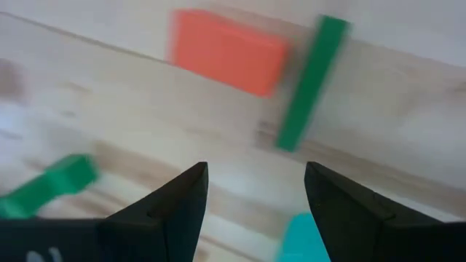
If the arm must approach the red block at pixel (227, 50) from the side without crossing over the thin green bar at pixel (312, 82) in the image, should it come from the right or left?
left
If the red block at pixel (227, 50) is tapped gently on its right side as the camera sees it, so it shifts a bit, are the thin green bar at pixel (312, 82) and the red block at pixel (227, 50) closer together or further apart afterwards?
further apart
